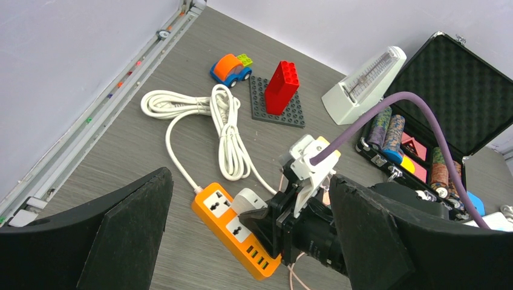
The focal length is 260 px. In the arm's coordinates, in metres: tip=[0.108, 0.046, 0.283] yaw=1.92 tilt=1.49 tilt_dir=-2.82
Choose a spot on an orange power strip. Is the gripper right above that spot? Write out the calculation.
Orange power strip: pixel (212, 209)
Spot straight below the gripper: (182, 267)
Error right in the picture ≈ 0.028 m
Error up in the picture ≈ 0.077 m
Picture right, in the arm's axes = (cos(yaw), sin(yaw)) = (cos(1.92), sin(1.92)) = (-0.342, 0.940)
Picture up, in the arm's axes = (-sin(yaw), cos(yaw)) = (-0.940, -0.342)
Move = error right × picture right + error up × picture up = 0.028 × (-0.342, 0.940) + 0.077 × (-0.940, -0.342) = (-0.082, 0.000) m
Target = tip + move = (0.108, 0.046) + (-0.082, 0.000) = (0.026, 0.046) m
Length of the move = √((-0.082)² + 0.000²) = 0.082 m
Lined up (within 0.02 m)? 0.082 ≥ 0.02, so no
